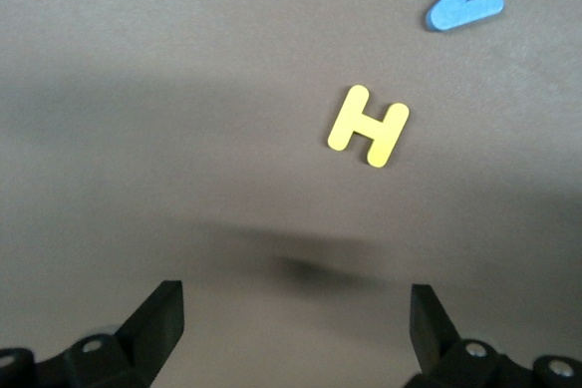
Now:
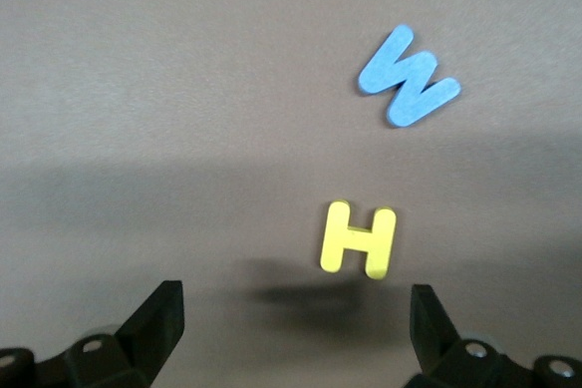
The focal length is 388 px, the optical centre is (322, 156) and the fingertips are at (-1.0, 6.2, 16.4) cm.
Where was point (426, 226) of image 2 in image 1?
[432, 132]
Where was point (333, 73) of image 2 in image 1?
out of view
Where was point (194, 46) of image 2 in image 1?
out of view
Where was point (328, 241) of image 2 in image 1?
[340, 121]
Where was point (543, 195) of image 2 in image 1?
[545, 132]
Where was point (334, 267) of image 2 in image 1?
[340, 147]
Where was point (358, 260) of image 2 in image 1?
[363, 145]
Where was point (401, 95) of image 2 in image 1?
out of view
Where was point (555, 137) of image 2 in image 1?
[572, 80]
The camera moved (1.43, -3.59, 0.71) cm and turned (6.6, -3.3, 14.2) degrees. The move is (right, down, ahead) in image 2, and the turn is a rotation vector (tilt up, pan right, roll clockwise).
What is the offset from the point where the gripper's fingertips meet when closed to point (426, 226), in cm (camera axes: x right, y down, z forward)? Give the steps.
Same point in image 1: (432, 132)
Lens distortion: small
With the camera's turn undone = (432, 132) rotated by (-6.6, 3.3, -14.2) degrees = (452, 147)
Disparity in y = 147 - 226 = -79 px
Pixels from centre = 147 - 156 = -9 px
Depth = (focal length · move down - pixels from centre · move ahead) / disparity = (388 · (-3.59) - (-9) · 0.71) / (-79) = (-1392.92 - (-6.39)) / (-79) = -1386.53 / (-79) = 17.6 cm
Right of the camera = (x - centre x) · depth / focal length = (426 - 322) · 17.6 / 388 = 4.7 cm
Down from the camera = (y - centre y) · depth / focal length = (226 - 156) · 17.6 / 388 = 3.2 cm
From the fingertips = (right, down, depth) - fingertips = (4.7, 3.2, 17.6) - (-1.0, 6.2, 16.4) = (5.7, -3.0, 1.2) cm
Between the fingers? no
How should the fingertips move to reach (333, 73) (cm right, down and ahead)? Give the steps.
Same point in image 1: out of view, so can't triangulate
Estimated depth ≈ 17.2 cm
Right of the camera = (x - centre x) · depth / focal length = (333 - 322) · 17.2 / 388 = 0.5 cm
Down from the camera = (y - centre y) · depth / focal length = (73 - 156) · 17.2 / 388 = -3.7 cm
From the fingertips = (right, down, depth) - fingertips = (0.5, -3.7, 17.2) - (-1.0, 6.2, 16.4) = (1.5, -9.9, 0.8) cm
Between the fingers? no
